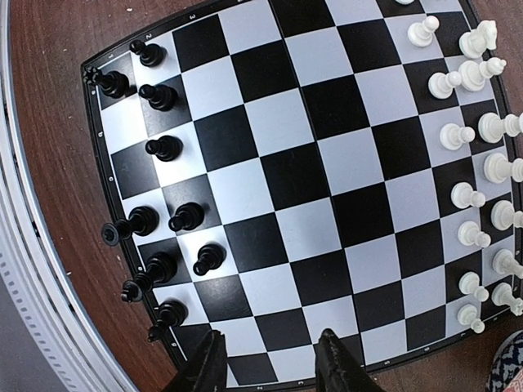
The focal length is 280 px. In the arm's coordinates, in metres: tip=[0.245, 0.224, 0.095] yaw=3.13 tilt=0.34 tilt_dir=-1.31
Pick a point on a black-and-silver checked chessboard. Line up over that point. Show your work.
Black-and-silver checked chessboard: pixel (307, 120)
Where the gripper would land: (280, 275)
Error right in the image: about 0.016 m
Error up in the image: about 0.089 m
Image right, in the arm's axes = (cos(yaw), sin(yaw)) = (cos(3.13), sin(3.13)) = (-1.000, 0.012)
Image up, in the arm's axes = (-sin(yaw), cos(yaw)) = (-0.012, -1.000)
Move = error right * image right + error up * image up = 0.016 * (-1.000, 0.012) + 0.089 * (-0.012, -1.000) = (-0.017, -0.089) m
Target = tip + move = (0.245, 0.224) + (-0.017, -0.089) = (0.228, 0.135) m
Distance to move = sqrt((-0.017)^2 + (-0.089)^2) = 0.091 m
Lined up before the move (within 0.02 m)? 0.091 >= 0.02, so no
